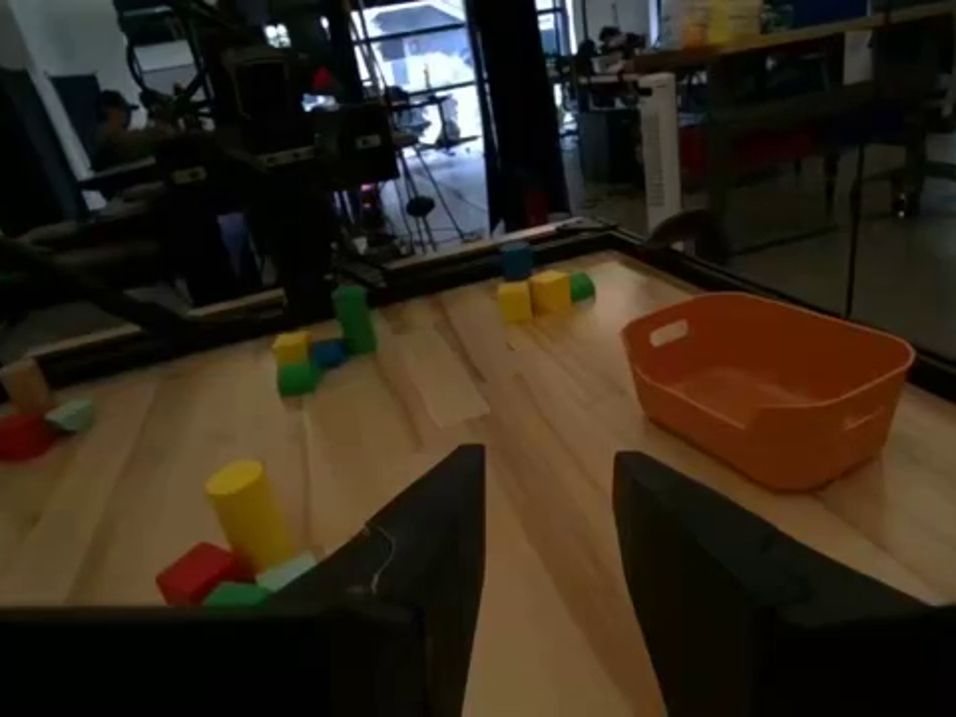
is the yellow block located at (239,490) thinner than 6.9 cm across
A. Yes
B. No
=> A
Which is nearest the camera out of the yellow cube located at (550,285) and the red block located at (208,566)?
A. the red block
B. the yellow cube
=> A
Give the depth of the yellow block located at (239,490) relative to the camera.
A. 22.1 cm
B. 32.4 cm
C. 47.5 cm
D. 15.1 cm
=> B
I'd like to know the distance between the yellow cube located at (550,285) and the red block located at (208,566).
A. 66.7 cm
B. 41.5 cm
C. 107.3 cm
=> B
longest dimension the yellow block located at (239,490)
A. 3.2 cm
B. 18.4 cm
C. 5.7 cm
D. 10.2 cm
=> C
